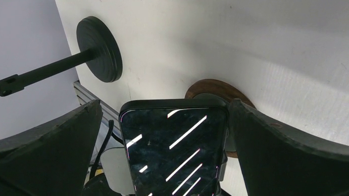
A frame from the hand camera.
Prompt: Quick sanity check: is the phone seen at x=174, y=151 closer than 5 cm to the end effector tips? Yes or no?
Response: yes

